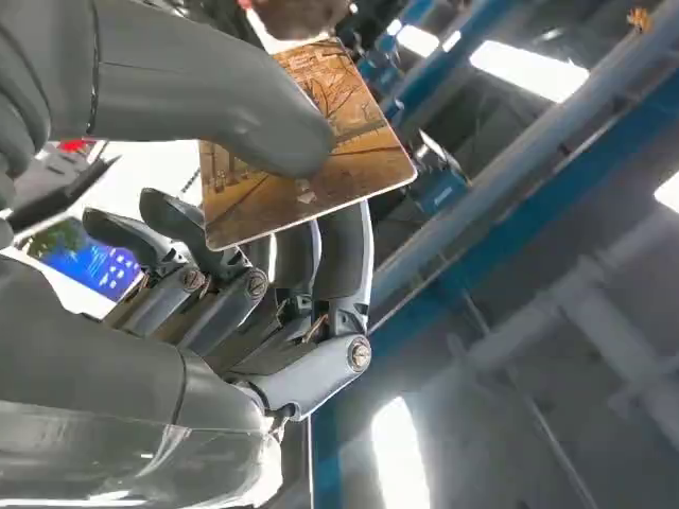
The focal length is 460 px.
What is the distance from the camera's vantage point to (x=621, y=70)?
2392 millimetres

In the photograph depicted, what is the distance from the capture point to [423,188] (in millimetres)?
2404

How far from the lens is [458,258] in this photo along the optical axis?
283.9 centimetres

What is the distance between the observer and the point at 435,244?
8.855 feet

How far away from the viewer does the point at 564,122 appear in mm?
2508

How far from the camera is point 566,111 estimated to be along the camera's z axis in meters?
2.497

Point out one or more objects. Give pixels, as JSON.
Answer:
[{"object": "card", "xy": [358, 164]}]

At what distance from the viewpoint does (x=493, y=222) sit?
9.014 ft
